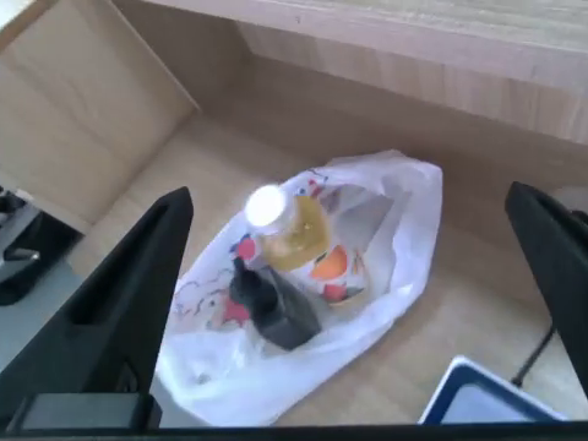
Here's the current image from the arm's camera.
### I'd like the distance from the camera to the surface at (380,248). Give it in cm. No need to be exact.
about 44cm

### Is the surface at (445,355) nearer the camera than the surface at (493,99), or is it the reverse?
the surface at (445,355)

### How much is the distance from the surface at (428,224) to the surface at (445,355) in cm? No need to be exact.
about 13cm

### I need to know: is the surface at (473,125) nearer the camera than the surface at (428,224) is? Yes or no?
no

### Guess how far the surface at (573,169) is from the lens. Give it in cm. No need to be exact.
about 41cm

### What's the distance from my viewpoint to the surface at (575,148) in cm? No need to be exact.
about 41cm

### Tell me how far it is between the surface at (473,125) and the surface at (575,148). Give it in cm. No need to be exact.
about 11cm

